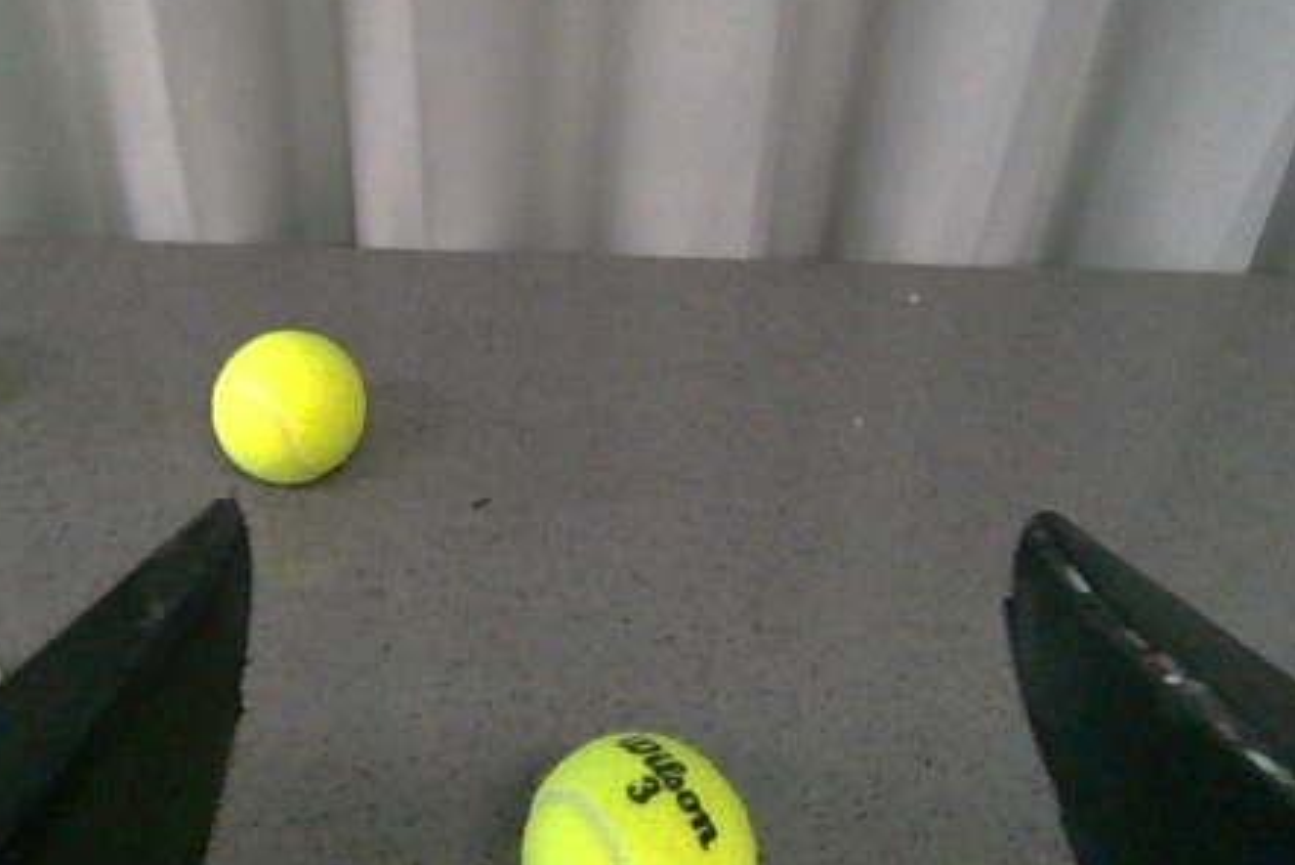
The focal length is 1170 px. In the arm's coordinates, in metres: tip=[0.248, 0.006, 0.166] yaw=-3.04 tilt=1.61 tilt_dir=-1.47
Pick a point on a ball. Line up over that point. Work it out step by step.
Ball: pixel (637, 837)
Spot straight below the gripper: below the image
Offset right in the image ≈ 0.022 m
Offset up in the image ≈ 0.133 m
Image right, in the arm's axes = (cos(yaw), sin(yaw)) = (cos(-3.04), sin(-3.04)) = (-0.995, -0.101)
Image up, in the arm's axes = (-sin(yaw), cos(yaw)) = (0.101, -0.995)
Move = offset right × image right + offset up × image up = 0.022 × (-0.995, -0.101) + 0.133 × (0.101, -0.995) = (-0.008, -0.135) m
Goal = tip + move = (0.248, 0.006) + (-0.008, -0.135) = (0.240, -0.129) m
Distance to move = √((-0.008)² + (-0.135)²) = 0.135 m
Lined up already (within 0.02 m)? 0.135 ≥ 0.02, so no
